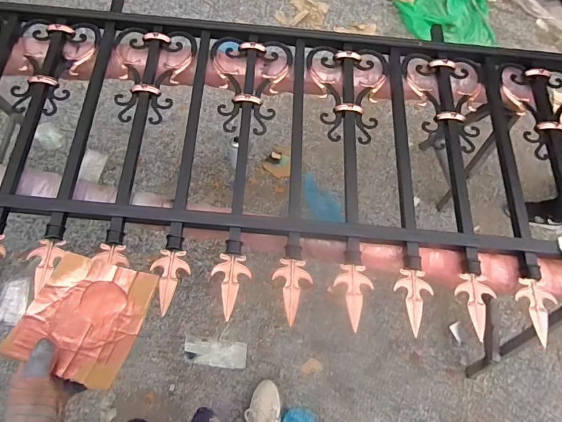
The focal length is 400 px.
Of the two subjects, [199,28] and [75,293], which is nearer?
[75,293]

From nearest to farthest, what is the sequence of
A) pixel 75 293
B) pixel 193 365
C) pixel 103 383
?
pixel 103 383, pixel 75 293, pixel 193 365

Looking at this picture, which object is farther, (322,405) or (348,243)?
(322,405)

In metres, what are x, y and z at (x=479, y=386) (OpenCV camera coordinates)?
(0.669, 0.597, 1.438)

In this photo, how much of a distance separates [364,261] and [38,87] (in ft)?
2.949

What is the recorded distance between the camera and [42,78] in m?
0.949

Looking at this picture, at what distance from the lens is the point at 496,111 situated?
1.149 m

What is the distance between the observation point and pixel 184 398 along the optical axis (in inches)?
49.43

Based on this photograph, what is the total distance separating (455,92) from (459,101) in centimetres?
3.0

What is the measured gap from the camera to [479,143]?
4.871ft

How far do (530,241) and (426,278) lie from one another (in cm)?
23.9

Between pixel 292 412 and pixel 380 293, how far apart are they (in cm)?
51.0

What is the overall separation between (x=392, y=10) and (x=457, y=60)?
1.085 metres

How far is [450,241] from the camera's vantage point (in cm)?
92.5

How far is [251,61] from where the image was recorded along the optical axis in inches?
42.26

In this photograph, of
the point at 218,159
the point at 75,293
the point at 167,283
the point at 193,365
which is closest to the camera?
the point at 75,293

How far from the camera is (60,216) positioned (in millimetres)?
824

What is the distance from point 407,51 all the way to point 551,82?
1.308 feet

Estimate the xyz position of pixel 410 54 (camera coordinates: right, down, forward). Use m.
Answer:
(0.357, -0.435, 1.140)

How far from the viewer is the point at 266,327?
4.571 ft

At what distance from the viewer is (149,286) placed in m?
0.531

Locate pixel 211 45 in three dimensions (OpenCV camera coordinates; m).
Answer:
(-0.194, -0.459, 1.086)

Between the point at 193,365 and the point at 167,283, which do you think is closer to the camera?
the point at 167,283
